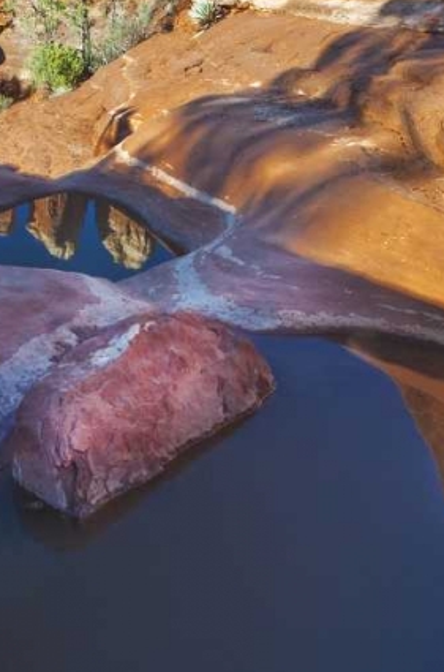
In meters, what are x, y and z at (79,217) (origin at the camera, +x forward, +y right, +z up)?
(12.21, -2.52, 2.17)

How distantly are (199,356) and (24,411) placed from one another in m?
1.53

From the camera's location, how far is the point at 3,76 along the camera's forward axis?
2599cm

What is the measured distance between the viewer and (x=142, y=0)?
2137 cm

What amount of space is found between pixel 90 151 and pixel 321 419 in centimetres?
1036

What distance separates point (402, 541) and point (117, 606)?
6.58 feet

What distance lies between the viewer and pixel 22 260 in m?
10.6

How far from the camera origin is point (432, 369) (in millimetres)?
6922

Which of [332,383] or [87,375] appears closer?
[87,375]

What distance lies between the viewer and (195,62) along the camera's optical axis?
14.6 meters

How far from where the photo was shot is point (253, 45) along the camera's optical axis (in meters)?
13.8

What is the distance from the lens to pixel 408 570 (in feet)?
16.1

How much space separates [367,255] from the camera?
8.16 metres

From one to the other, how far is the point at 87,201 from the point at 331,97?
492 cm

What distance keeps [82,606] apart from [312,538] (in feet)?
5.31

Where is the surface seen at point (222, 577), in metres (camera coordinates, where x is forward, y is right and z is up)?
(4.92, 0.01, -1.58)

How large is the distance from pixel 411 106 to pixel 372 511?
5872 millimetres

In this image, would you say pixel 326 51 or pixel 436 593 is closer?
pixel 436 593

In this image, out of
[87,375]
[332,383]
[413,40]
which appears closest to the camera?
[87,375]

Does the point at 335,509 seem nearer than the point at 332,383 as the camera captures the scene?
Yes

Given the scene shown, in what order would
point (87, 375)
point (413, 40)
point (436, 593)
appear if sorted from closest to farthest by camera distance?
point (436, 593) < point (87, 375) < point (413, 40)

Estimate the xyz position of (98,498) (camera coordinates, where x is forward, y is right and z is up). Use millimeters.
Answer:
(5466, -917, -1180)

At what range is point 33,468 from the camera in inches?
217
